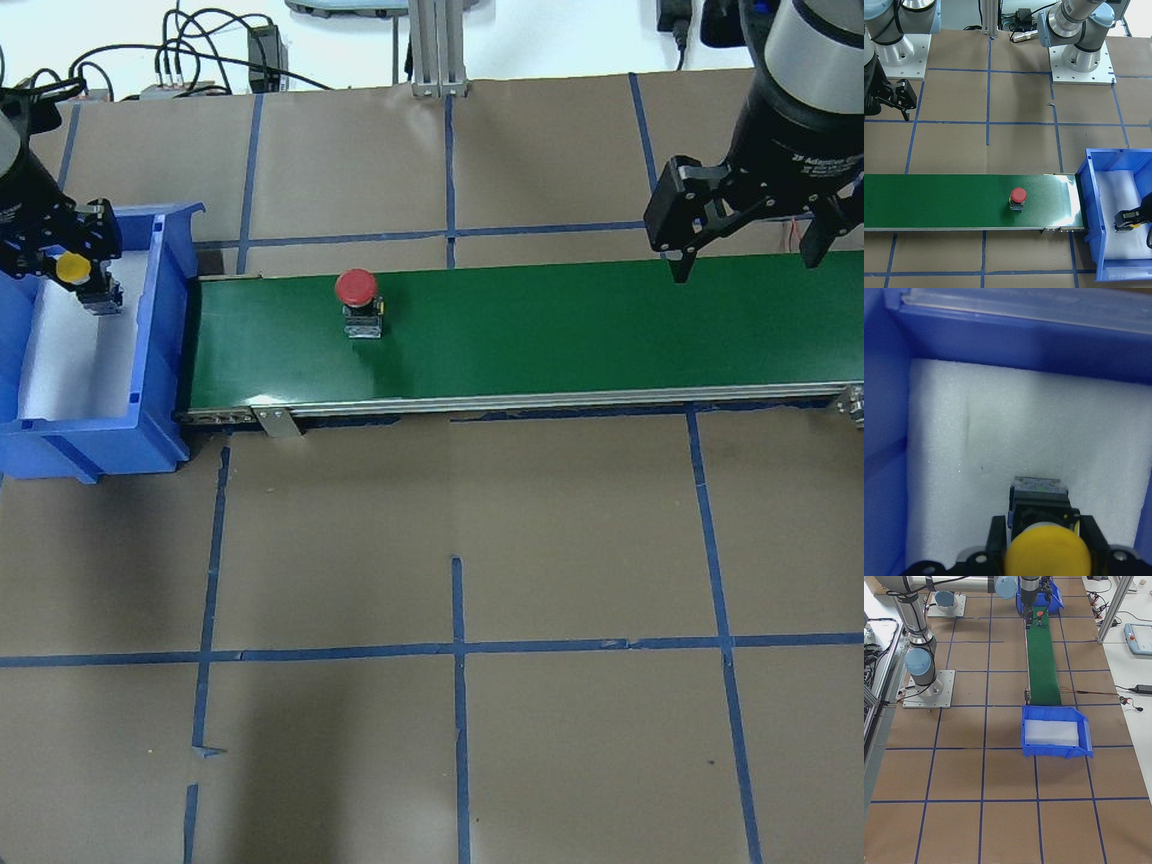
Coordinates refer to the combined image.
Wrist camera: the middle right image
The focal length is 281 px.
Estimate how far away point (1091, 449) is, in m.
0.218
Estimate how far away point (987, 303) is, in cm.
15.6
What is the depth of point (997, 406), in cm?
20.7
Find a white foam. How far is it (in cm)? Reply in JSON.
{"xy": [1024, 431], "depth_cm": 21.2}
